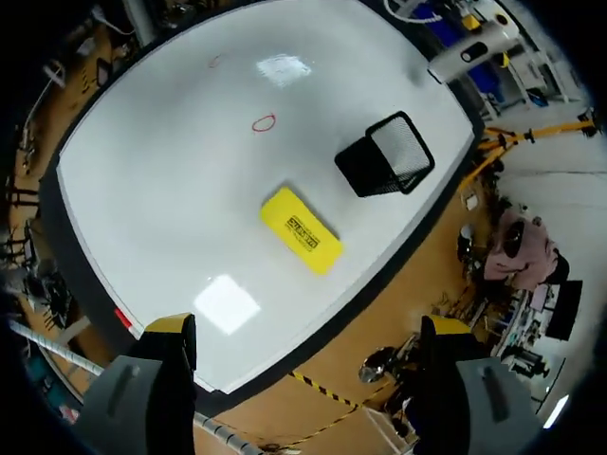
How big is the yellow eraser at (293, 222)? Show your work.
Real size ≈ 10.9 cm
Endpoints: (270, 199), (333, 262)
Size in pixels = √((333 − 270)² + (262 − 199)²) = 89 px
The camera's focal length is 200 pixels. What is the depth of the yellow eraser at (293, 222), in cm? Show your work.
Depth = focal length × real size / size in pixels = 200 × 10.9 / 89 = 24.5 cm
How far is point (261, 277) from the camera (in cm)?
25.2
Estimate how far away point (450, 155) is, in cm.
33.7
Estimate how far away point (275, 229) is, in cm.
23.1
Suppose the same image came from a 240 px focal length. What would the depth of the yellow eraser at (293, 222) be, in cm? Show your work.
Depth = focal length × real size / size in pixels = 240 × 10.9 / 89 = 29.4 cm
